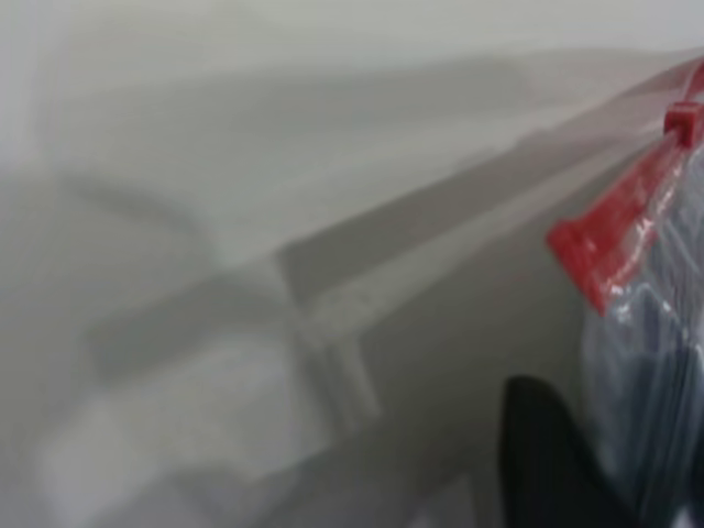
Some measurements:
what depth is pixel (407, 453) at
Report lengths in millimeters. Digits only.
137
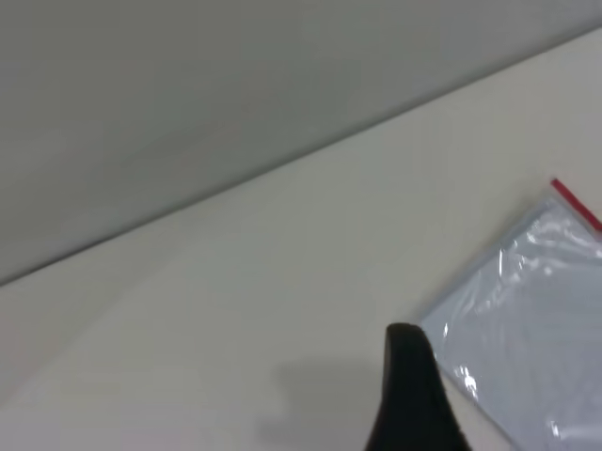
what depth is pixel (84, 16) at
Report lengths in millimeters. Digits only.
384
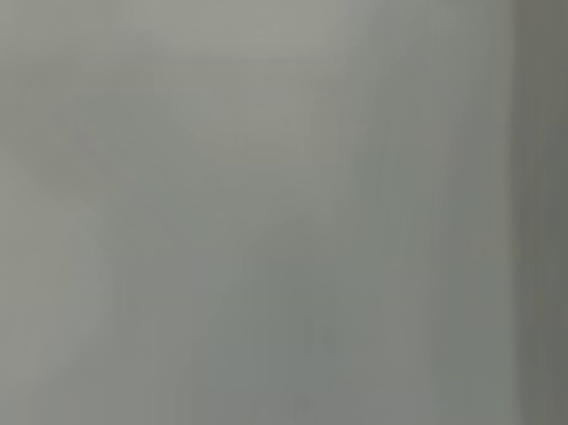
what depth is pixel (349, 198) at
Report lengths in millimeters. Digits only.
308
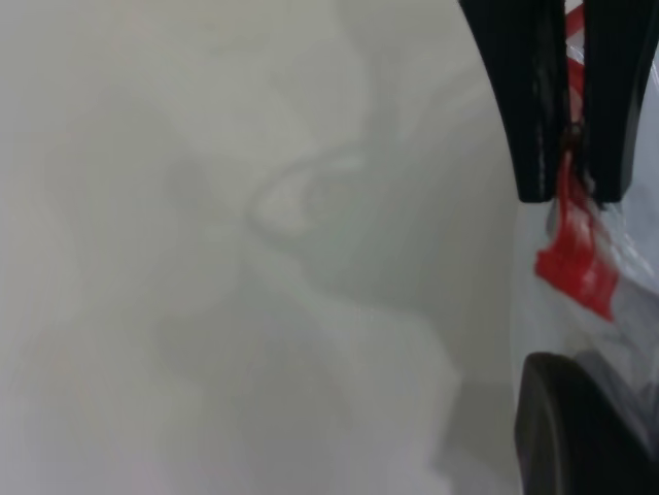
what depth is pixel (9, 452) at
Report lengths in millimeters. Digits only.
291
